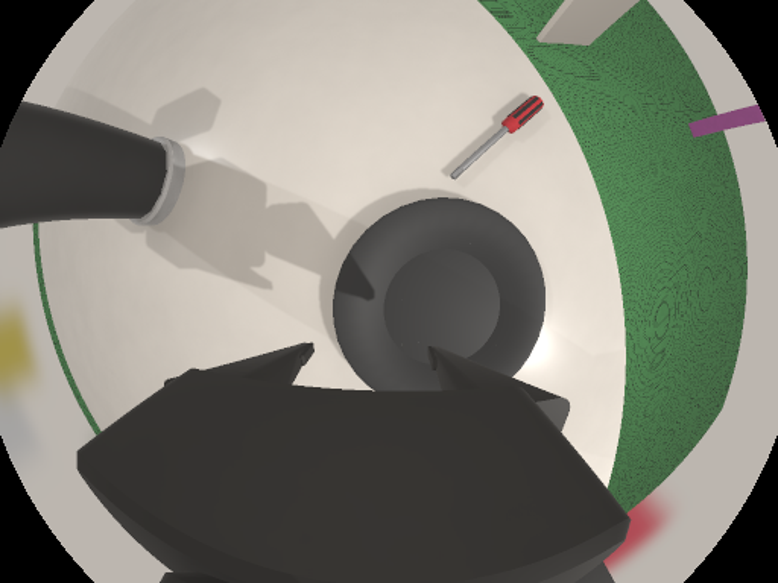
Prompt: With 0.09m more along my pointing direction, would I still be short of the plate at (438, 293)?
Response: No.

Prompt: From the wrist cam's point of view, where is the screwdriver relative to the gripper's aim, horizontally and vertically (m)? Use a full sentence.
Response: Depth aside, aligning with the screwdriver needs a move of 0.100m right and 0.152m up.

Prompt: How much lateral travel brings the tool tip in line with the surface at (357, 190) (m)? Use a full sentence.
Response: With respect to the gripper tips, the lateral displacement of the surface at (357, 190) is 0.012m left.

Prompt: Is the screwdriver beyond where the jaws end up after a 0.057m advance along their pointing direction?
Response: No.

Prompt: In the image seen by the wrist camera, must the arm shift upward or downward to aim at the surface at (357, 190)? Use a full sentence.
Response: For the fingers to point right at the surface at (357, 190), the wrist-cam view says move up.

